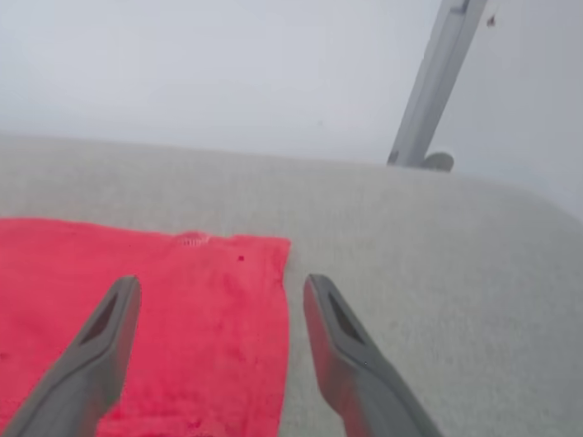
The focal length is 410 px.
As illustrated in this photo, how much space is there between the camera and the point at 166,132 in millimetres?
590

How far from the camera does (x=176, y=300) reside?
0.253 metres

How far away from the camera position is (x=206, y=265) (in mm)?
278

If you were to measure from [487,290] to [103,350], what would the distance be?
288mm

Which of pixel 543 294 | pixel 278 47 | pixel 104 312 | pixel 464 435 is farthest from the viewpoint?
pixel 278 47

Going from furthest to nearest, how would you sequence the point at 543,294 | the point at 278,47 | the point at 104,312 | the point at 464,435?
1. the point at 278,47
2. the point at 543,294
3. the point at 464,435
4. the point at 104,312

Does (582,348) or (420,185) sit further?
(420,185)

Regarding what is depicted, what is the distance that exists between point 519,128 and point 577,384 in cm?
50.1

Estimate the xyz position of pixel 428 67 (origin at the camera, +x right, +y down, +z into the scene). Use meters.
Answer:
(0.173, -0.195, 0.562)

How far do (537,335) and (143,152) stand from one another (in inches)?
13.37

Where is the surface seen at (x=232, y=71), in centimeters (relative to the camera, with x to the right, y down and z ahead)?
(-7.8, -19.6, 53.5)

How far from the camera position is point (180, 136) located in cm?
59.6

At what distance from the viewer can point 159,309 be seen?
0.247 m

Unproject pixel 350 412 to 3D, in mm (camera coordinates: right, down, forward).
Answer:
(10, 36, 77)

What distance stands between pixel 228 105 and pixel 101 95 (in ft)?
0.609

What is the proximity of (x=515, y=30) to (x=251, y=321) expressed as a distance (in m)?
0.547

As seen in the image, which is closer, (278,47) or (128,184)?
(128,184)

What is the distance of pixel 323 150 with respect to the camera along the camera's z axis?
0.624 m

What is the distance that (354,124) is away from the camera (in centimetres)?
59.8

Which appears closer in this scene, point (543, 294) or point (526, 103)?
point (543, 294)

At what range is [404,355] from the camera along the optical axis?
0.255m

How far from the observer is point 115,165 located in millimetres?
355

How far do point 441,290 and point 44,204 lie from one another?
30.6 centimetres
